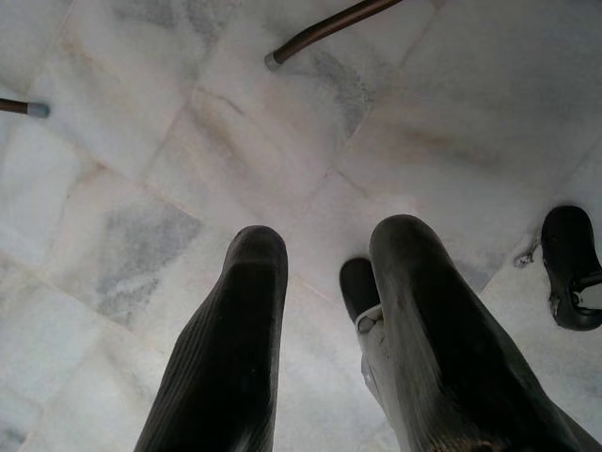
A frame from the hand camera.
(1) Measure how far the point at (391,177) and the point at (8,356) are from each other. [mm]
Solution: 801 millimeters.
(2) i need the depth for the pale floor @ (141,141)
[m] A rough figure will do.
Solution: 0.68 meters.
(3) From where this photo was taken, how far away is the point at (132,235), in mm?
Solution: 689 millimeters.
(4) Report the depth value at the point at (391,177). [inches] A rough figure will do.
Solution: 25 inches.
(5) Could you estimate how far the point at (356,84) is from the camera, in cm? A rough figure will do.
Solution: 63 centimeters.
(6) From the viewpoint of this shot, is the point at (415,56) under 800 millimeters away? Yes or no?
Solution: Yes.
